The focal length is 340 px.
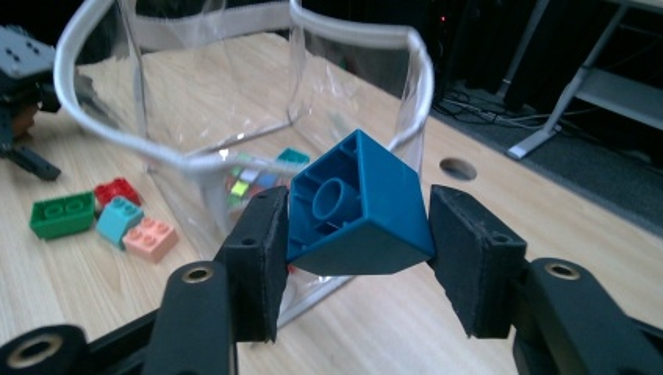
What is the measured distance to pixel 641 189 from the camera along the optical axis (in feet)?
5.199

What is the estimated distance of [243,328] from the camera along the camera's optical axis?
0.244 feet

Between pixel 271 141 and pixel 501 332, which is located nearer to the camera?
pixel 501 332

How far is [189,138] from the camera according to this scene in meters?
0.445

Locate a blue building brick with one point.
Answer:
[357,205]

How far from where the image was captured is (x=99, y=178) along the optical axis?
37.6 centimetres

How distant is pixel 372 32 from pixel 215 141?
0.284 meters

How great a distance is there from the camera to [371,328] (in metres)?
0.281

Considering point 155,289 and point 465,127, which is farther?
point 465,127

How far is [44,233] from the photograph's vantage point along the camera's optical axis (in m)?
0.300

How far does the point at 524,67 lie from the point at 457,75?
42.0 centimetres

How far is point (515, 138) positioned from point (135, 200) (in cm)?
191.4

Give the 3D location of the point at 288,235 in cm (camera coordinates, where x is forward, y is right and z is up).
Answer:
(9.6, -1.2, -1.3)

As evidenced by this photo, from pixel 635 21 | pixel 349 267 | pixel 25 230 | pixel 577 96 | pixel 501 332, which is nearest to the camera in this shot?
pixel 501 332

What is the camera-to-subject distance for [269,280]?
0.240 feet

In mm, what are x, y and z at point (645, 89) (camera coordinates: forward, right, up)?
(1522, 1411, 440)

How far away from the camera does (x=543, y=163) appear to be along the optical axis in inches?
65.66

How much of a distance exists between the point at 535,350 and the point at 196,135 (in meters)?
0.456
